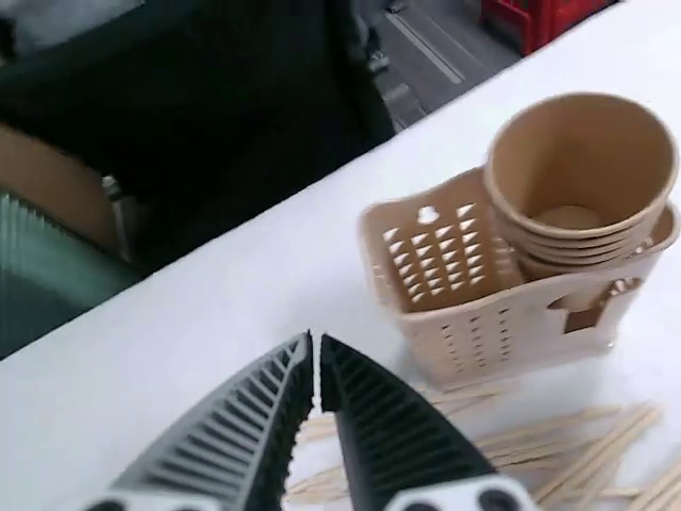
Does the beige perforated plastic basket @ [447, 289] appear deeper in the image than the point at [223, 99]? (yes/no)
no
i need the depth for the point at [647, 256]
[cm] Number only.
21.8
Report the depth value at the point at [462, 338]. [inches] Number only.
10.7
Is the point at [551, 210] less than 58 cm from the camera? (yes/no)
yes
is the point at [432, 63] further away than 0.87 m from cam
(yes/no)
yes
